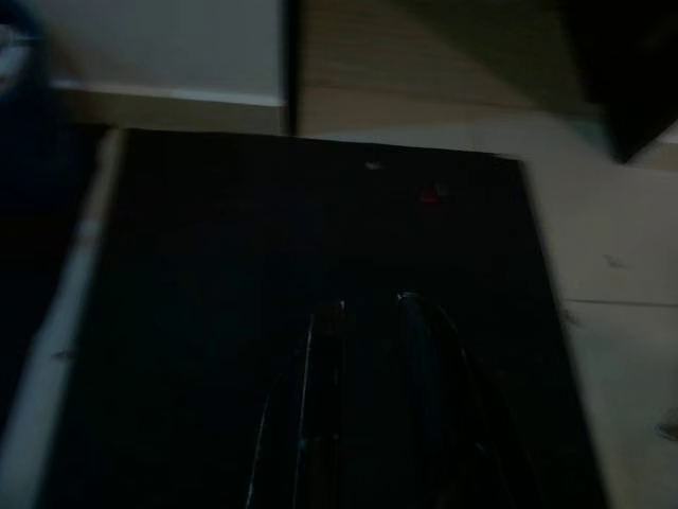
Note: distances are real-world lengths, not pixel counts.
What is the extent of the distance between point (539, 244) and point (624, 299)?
0.660 ft

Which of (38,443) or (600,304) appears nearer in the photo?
(38,443)

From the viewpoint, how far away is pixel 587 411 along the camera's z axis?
2.564ft

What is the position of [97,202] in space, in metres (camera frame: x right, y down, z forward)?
(-0.462, -0.094, 0.832)

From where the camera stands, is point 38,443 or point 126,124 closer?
point 38,443

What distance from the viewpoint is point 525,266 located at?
2.939 feet

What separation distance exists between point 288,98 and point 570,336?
0.725 meters

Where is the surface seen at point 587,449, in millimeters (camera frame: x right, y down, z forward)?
(439, 347, 756)

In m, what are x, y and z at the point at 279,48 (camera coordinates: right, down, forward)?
(-0.104, -0.360, 0.765)

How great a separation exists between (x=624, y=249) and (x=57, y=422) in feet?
3.689

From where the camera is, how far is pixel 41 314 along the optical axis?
0.728m

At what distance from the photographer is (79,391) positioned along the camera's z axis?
67.7 cm

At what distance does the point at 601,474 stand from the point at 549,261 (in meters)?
0.398

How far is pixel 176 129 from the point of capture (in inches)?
36.11

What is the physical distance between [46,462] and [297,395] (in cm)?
75.1

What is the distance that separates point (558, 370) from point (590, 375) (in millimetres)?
65

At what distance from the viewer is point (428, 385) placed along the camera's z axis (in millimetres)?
73

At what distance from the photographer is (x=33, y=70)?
61.4cm

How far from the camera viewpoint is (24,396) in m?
0.664

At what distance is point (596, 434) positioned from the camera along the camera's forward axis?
76.7 cm

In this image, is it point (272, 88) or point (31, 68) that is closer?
point (31, 68)
